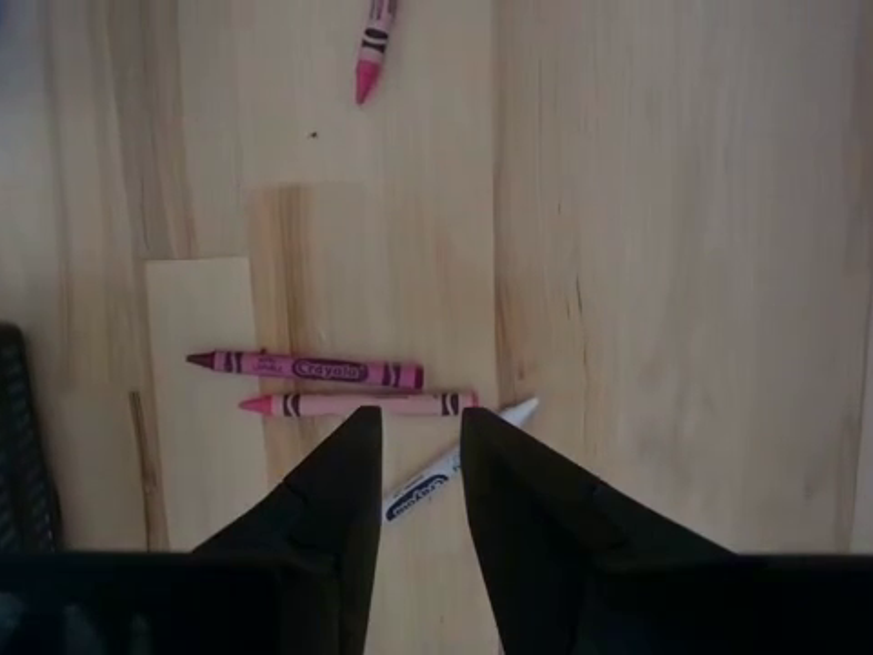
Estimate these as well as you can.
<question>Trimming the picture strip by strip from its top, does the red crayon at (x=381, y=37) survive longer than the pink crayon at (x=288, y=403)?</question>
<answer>no</answer>
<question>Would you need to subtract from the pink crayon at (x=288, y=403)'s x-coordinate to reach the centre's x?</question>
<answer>no</answer>
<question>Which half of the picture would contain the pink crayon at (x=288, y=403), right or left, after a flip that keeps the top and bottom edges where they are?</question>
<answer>right</answer>
